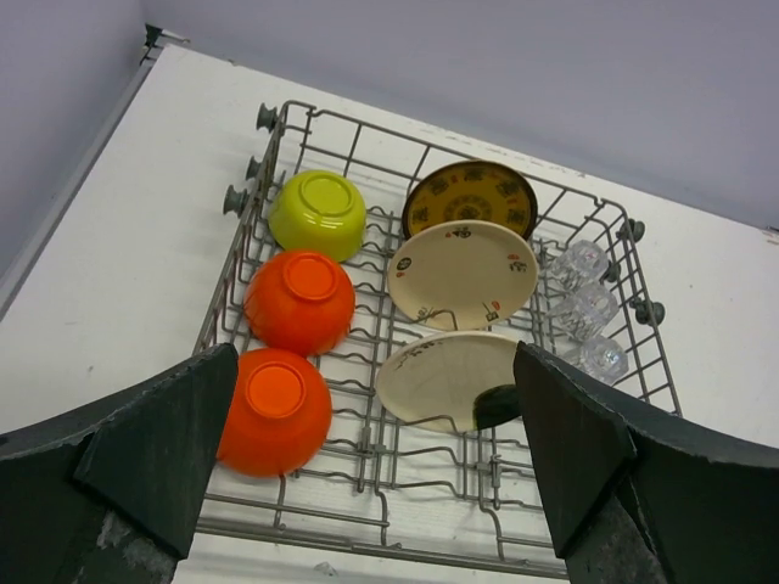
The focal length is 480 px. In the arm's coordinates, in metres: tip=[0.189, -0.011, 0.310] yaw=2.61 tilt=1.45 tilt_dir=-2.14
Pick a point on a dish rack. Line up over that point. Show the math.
Dish rack: at (396, 489)
Where the gripper would land: (276, 524)
Offset right in the image ~ 0.102 m
Offset up in the image ~ 0.034 m
Image right, in the arm's axes = (cos(yaw), sin(yaw)) = (cos(2.61), sin(2.61)) = (-0.862, 0.507)
Image up, in the arm's axes = (-sin(yaw), cos(yaw)) = (-0.507, -0.862)
Move = offset right * image right + offset up * image up = 0.102 * (-0.862, 0.507) + 0.034 * (-0.507, -0.862) = (-0.105, 0.022) m
Goal = tip + move = (0.189, -0.011) + (-0.105, 0.022) = (0.084, 0.011) m
Distance to move = sqrt((-0.105)**2 + 0.022**2) = 0.107 m
Already lined up (within 0.02 m)? 0.107 >= 0.02, so no
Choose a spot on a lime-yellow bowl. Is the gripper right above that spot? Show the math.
Lime-yellow bowl: at (318, 212)
Where the gripper would land: (276, 524)
Offset right in the image ~ -0.003 m
Offset up in the image ~ 0.283 m
Image right, in the arm's axes = (cos(yaw), sin(yaw)) = (cos(2.61), sin(2.61)) = (-0.862, 0.507)
Image up, in the arm's axes = (-sin(yaw), cos(yaw)) = (-0.507, -0.862)
Move = offset right * image right + offset up * image up = -0.003 * (-0.862, 0.507) + 0.283 * (-0.507, -0.862) = (-0.141, -0.245) m
Goal = tip + move = (0.189, -0.011) + (-0.141, -0.245) = (0.048, -0.256) m
Distance to move = sqrt((-0.141)**2 + (-0.245)**2) = 0.283 m
Lined up (within 0.02 m)? 0.283 >= 0.02, so no
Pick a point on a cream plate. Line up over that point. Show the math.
Cream plate: at (436, 376)
Where the gripper would land: (276, 524)
Offset right in the image ~ 0.115 m
Offset up in the image ~ 0.113 m
Image right, in the arm's axes = (cos(yaw), sin(yaw)) = (cos(2.61), sin(2.61)) = (-0.862, 0.507)
Image up, in the arm's axes = (-sin(yaw), cos(yaw)) = (-0.507, -0.862)
Move = offset right * image right + offset up * image up = 0.115 * (-0.862, 0.507) + 0.113 * (-0.507, -0.862) = (-0.156, -0.039) m
Goal = tip + move = (0.189, -0.011) + (-0.156, -0.039) = (0.033, -0.050) m
Distance to move = sqrt((-0.156)**2 + (-0.039)**2) = 0.161 m
Already lined up (within 0.02 m)? 0.161 >= 0.02, so no
